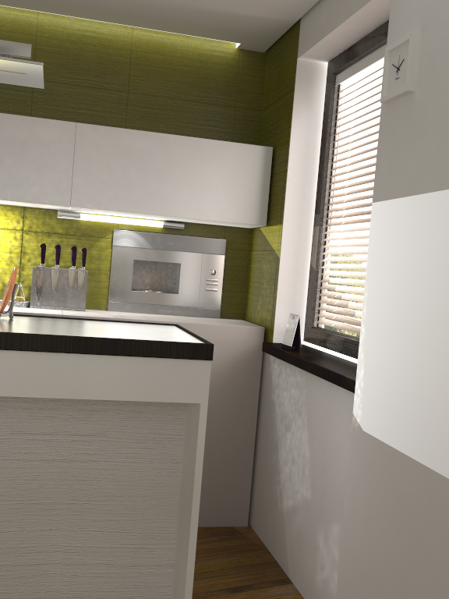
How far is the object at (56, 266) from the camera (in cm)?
373.3
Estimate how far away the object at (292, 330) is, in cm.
337.6
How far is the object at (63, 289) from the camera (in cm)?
378.4
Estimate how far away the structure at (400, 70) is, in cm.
218.8
